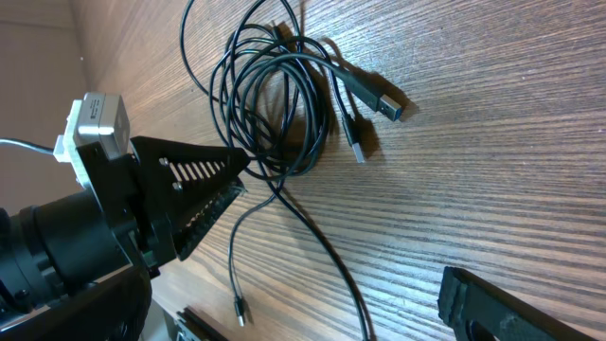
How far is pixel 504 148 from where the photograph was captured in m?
0.143

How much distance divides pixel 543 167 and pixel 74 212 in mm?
242

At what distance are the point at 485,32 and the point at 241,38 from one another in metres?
0.199

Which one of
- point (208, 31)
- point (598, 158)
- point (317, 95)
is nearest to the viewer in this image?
point (598, 158)

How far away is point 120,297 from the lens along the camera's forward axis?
0.259 ft

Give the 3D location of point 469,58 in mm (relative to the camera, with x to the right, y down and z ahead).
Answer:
(81, -54, 146)

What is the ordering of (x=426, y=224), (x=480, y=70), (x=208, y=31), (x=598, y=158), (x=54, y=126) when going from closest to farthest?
(x=598, y=158) → (x=480, y=70) → (x=426, y=224) → (x=208, y=31) → (x=54, y=126)

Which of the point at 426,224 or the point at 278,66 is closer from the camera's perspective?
the point at 426,224

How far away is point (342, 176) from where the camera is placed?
0.721ft

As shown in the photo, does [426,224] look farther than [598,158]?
Yes

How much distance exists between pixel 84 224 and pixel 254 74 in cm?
16.1

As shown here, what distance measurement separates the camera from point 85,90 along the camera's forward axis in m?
0.785

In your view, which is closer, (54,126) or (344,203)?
(344,203)

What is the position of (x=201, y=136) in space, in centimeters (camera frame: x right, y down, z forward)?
(-11.9, -4.0, 36.9)

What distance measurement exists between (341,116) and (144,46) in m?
0.379

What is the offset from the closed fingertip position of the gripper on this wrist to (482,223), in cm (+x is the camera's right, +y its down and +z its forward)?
(9.4, -0.7, 6.2)

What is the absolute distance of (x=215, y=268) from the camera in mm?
419

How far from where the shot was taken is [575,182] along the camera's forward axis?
0.127 meters

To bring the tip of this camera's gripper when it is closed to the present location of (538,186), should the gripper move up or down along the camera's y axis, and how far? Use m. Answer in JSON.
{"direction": "up", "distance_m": 0.027}

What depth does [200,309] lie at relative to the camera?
0.498 metres

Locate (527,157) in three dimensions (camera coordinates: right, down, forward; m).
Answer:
(0.103, -0.005, 0.137)

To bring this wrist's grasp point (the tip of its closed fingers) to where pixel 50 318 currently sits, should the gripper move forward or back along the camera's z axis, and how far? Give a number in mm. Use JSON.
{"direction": "back", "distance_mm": 34}

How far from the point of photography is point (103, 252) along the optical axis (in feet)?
0.580

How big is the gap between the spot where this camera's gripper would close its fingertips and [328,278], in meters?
0.169

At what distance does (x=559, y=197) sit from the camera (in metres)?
0.132

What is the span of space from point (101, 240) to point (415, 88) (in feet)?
0.647

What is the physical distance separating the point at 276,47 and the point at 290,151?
0.267 ft
